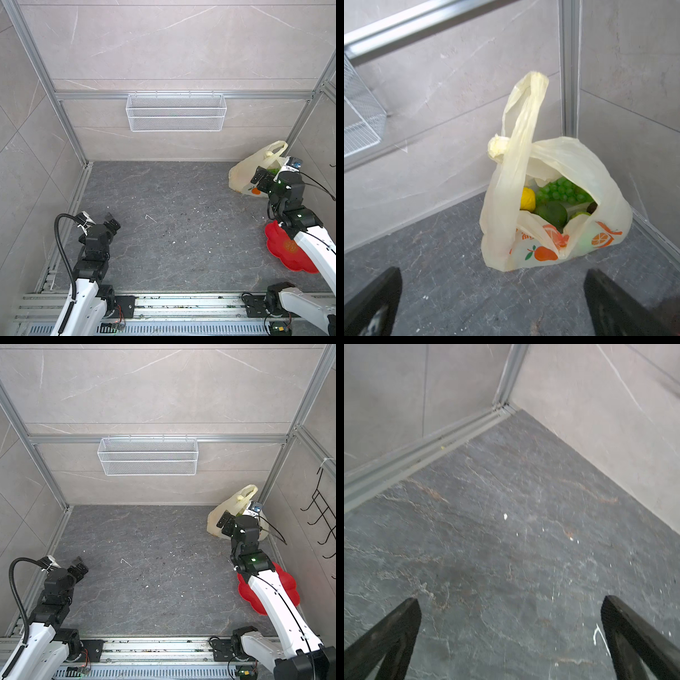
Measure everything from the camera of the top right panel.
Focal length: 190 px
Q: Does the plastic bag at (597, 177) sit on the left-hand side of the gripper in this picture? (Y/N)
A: N
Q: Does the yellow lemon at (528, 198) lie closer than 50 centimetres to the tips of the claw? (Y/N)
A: Y
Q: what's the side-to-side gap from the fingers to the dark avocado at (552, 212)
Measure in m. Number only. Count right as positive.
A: 0.138
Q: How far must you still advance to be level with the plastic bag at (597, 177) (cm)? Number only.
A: 10.1
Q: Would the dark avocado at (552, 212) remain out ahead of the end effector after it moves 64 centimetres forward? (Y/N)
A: N
